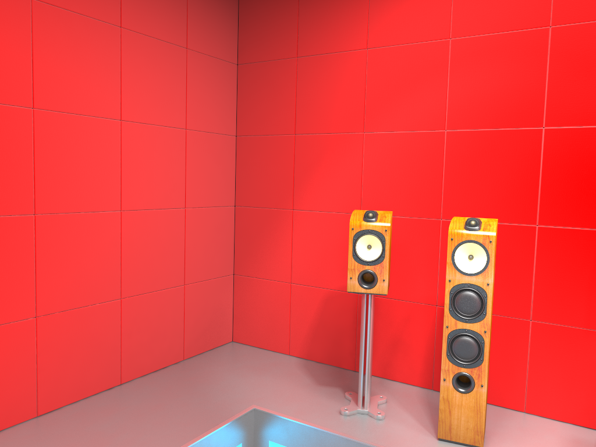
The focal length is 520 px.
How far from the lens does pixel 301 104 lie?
3378 mm

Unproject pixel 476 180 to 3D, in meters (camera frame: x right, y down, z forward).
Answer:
(0.97, -0.23, 2.81)

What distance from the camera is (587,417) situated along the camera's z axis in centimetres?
259

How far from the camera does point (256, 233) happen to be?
364cm

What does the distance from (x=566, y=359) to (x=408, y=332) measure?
0.83 m

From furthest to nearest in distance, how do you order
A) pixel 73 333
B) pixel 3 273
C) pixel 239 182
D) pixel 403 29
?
pixel 239 182
pixel 403 29
pixel 73 333
pixel 3 273

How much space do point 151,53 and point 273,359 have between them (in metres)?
2.07

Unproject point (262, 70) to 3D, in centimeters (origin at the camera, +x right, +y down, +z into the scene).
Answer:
(-24, -104, 353)

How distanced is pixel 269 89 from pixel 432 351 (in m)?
1.99

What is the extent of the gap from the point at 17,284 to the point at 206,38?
191 cm

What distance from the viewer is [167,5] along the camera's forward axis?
3.07 m

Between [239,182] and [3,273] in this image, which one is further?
[239,182]

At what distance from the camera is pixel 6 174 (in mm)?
2336

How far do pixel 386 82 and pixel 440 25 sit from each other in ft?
1.38

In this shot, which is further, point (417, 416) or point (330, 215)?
point (330, 215)

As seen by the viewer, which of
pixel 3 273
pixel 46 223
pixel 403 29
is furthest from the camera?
pixel 403 29

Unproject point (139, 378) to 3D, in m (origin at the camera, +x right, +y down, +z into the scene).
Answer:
(-0.94, 0.92, 3.06)

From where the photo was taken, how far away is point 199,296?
3478mm

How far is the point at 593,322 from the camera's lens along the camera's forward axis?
8.36 ft

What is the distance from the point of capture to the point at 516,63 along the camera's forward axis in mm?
2674

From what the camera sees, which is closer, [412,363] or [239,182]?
[412,363]

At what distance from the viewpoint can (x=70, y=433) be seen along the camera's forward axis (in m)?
2.40

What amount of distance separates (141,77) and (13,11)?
0.74 metres
